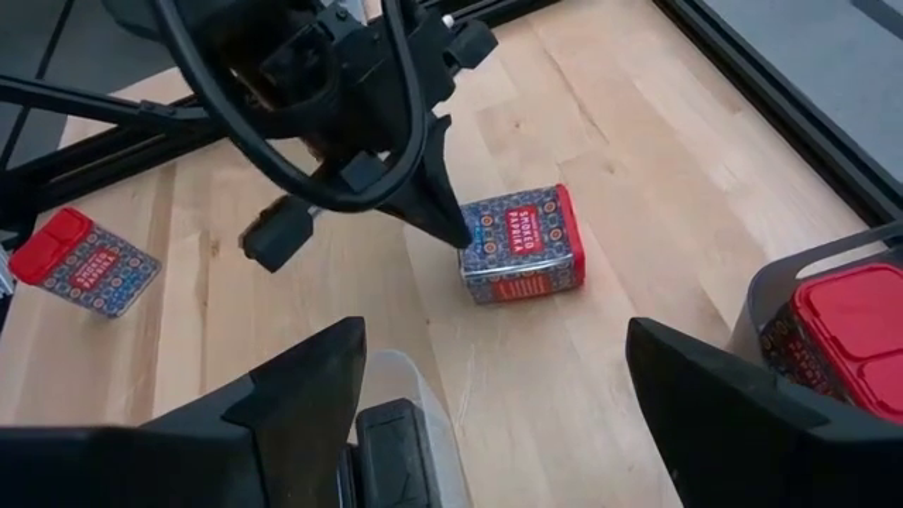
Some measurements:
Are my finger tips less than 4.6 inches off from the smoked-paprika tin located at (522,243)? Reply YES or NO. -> NO
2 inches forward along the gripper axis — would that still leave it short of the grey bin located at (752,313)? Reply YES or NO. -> YES
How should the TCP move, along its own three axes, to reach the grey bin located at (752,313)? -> right: 5.3 inches / down: 1.9 inches / forward: 4.0 inches
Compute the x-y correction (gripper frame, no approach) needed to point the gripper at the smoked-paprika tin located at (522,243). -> right: 1.3 inches / down: 1.8 inches
